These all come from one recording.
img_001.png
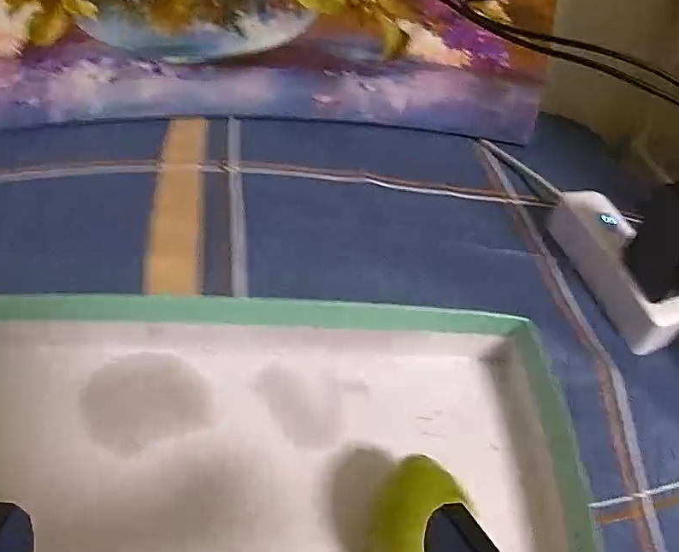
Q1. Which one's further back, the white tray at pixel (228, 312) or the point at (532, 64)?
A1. The point at (532, 64) is more distant.

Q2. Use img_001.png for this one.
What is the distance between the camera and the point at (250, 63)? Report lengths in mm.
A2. About 363 millimeters.

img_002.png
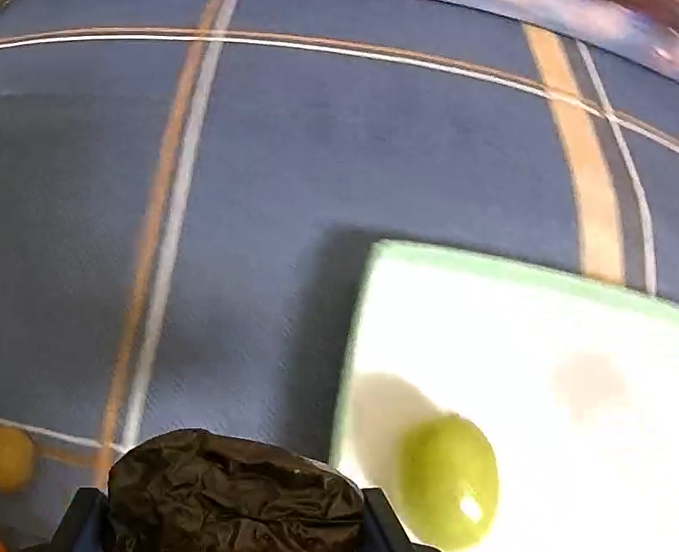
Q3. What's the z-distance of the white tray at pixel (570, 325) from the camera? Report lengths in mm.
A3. It's about 228 millimeters away.

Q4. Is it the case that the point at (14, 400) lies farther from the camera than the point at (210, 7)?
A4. Nope.

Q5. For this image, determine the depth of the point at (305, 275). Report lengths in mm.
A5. 221 millimeters.

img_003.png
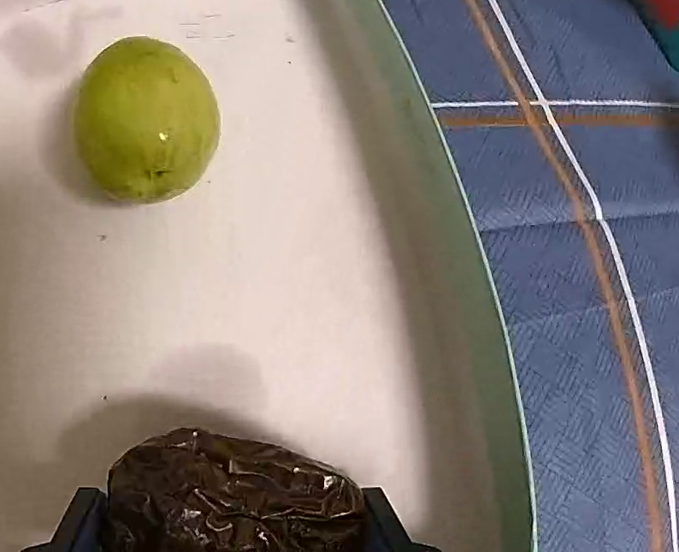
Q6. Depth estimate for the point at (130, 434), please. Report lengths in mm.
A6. Close to 119 millimeters.

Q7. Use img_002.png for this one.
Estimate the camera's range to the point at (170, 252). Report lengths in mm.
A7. About 218 millimeters.

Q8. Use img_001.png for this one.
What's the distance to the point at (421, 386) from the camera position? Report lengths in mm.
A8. The camera is 240 millimeters from the point at (421, 386).

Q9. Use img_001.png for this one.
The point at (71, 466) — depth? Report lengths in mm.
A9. Depth: 177 millimeters.

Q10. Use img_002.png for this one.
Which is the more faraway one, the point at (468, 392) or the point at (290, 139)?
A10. The point at (290, 139) is farther.

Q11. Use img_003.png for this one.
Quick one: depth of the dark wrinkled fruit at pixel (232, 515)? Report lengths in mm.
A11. That's 92 millimeters.

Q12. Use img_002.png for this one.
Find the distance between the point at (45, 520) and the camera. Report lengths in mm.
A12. Somewhere near 167 millimeters.

